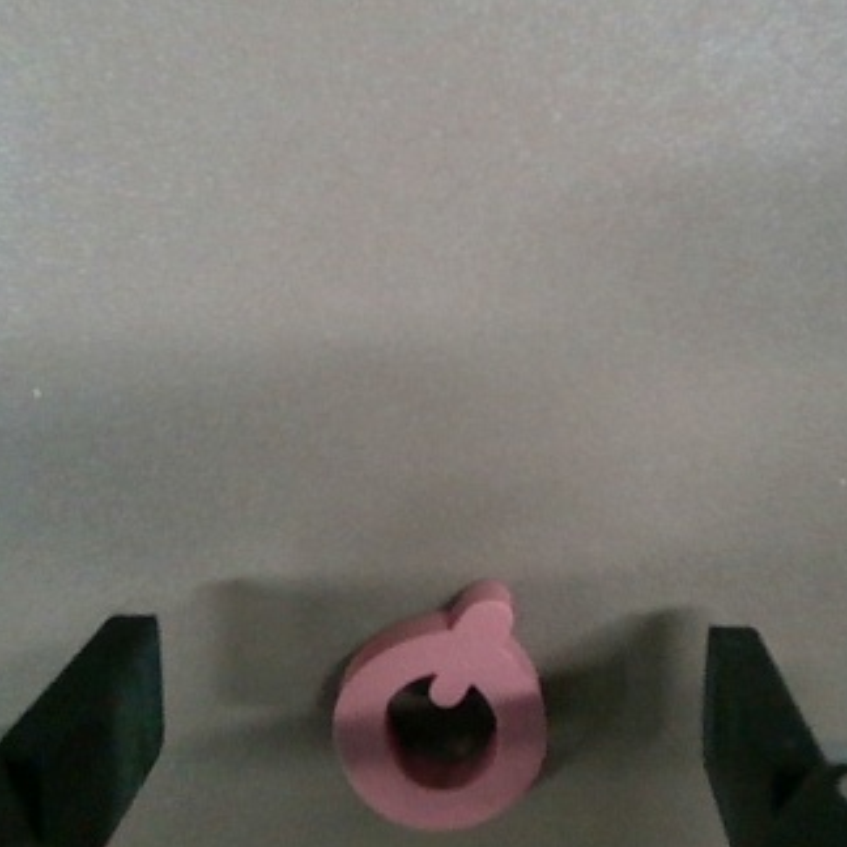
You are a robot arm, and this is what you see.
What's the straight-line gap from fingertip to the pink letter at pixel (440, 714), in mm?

5 mm

